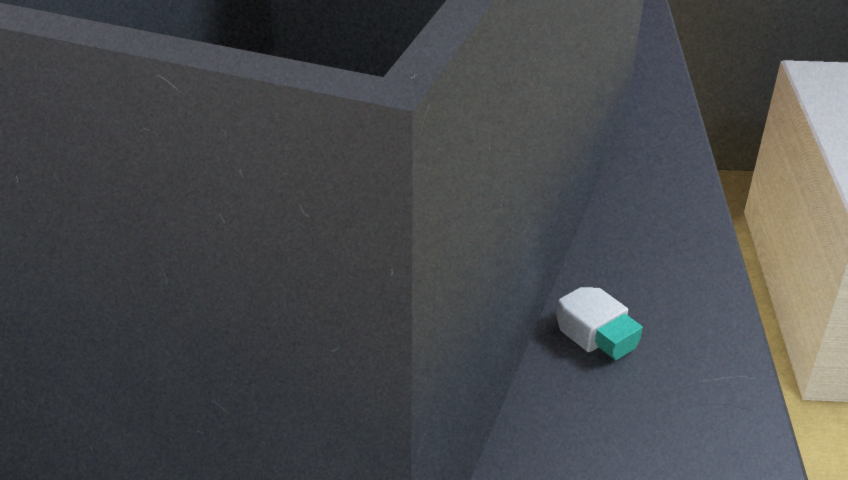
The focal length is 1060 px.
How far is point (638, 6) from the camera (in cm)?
47.8
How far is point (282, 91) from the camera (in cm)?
20.9
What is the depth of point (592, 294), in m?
0.40
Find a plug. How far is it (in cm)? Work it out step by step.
Position in the image: (598, 322)
Edges: (563, 297), (633, 349)
Apparent size = √((633 - 563)² + (349 - 297)²) = 87 px
True size ≈ 3.2 cm
Depth = focal length · true size / apparent size = 1060 · 3.2 / 87 = 39.0 cm
